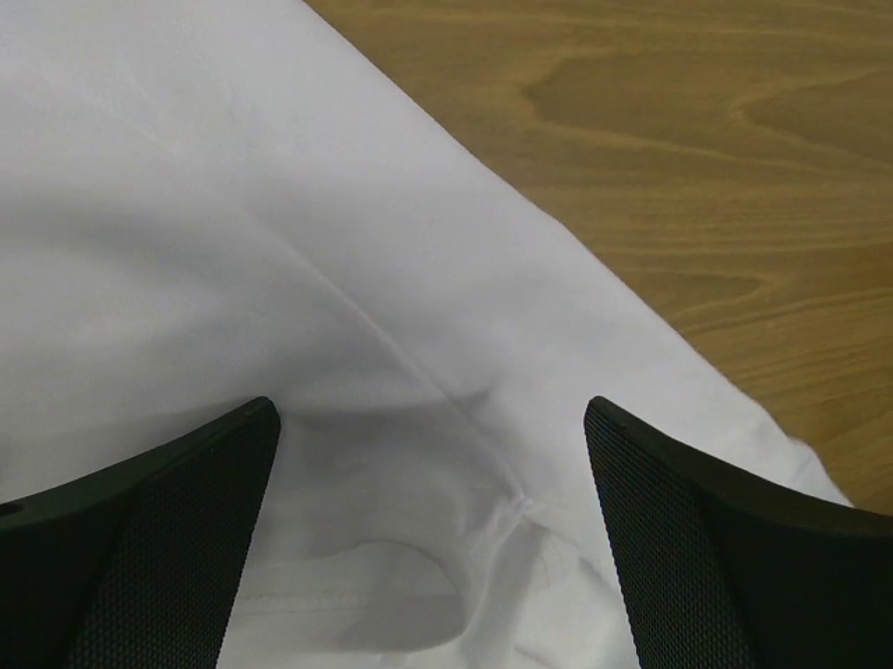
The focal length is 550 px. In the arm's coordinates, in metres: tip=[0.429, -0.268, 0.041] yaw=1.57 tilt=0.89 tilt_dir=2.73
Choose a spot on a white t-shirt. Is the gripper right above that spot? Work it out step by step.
White t-shirt: pixel (240, 222)
Where the gripper would land: (401, 398)
Offset right in the picture ~ -0.044 m
Offset up in the picture ~ 0.051 m
Picture right, in the arm's axes = (cos(yaw), sin(yaw)) = (cos(1.57), sin(1.57)) = (0.001, 1.000)
Picture up, in the arm's axes = (-sin(yaw), cos(yaw)) = (-1.000, 0.001)
Move = offset right * picture right + offset up * picture up = -0.044 * (0.001, 1.000) + 0.051 * (-1.000, 0.001) = (-0.051, -0.044) m
Goal = tip + move = (0.429, -0.268) + (-0.051, -0.044) = (0.378, -0.312) m
Distance to move = sqrt((-0.051)**2 + (-0.044)**2) = 0.067 m
Lined up (within 0.02 m)? 0.067 >= 0.02, so no
